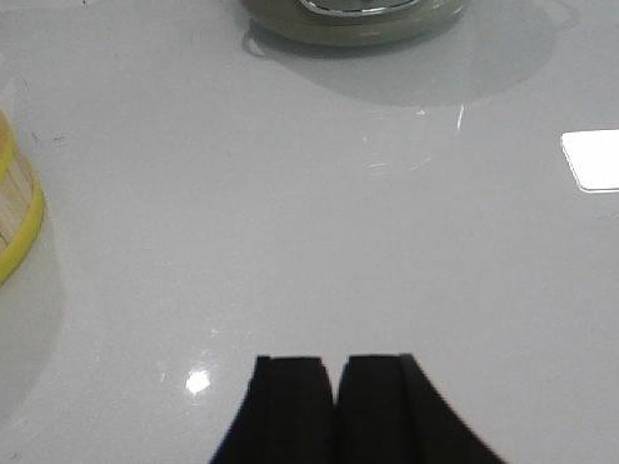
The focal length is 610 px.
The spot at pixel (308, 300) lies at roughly 37.0 cm from the camera.
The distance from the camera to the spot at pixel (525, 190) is 42.7 cm.
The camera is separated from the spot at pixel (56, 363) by 36.3 cm.
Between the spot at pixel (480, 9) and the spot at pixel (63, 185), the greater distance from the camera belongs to the spot at pixel (480, 9).
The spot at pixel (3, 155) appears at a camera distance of 40.8 cm.
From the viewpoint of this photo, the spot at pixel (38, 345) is 37.3 cm away.
